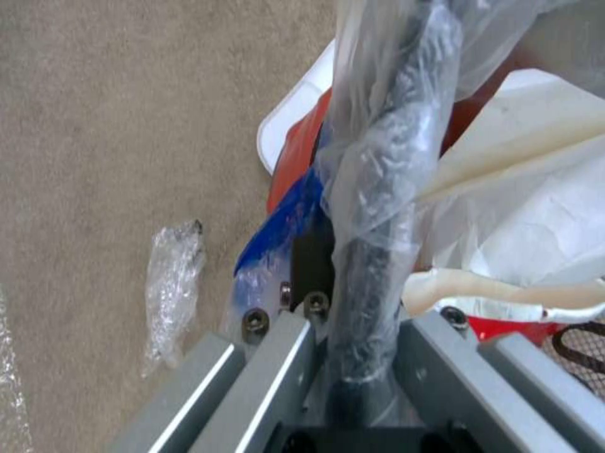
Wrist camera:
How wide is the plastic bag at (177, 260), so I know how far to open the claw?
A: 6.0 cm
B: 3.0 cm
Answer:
A
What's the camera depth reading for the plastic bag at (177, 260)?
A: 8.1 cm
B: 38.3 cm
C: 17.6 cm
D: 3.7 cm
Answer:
B
